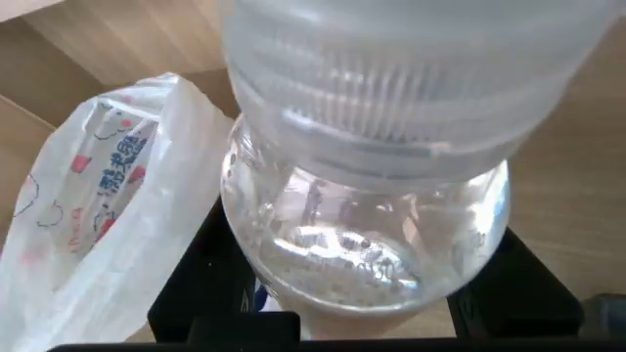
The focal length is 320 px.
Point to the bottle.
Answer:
(364, 186)

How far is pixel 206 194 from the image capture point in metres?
0.371
